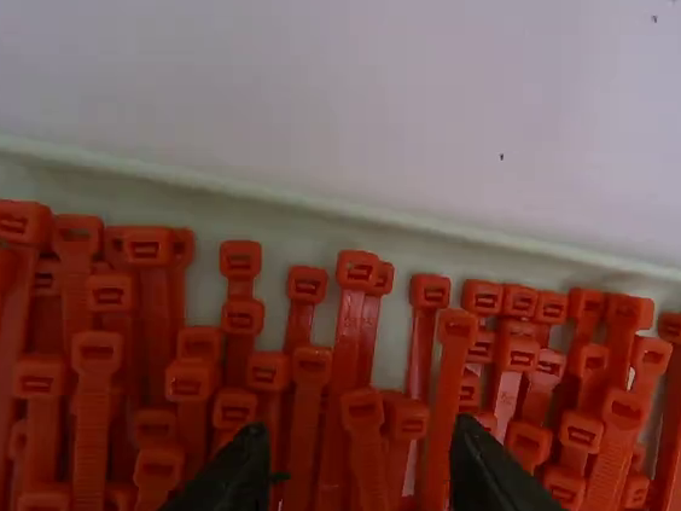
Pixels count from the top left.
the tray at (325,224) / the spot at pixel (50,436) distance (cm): 7.5
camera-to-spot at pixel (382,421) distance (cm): 10.8
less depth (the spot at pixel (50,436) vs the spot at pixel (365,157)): spot at pixel (50,436)
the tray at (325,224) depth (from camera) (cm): 11.3
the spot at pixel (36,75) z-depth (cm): 11.1
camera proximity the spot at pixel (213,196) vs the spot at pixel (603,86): spot at pixel (213,196)
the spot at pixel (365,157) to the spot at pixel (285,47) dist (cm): 3.4
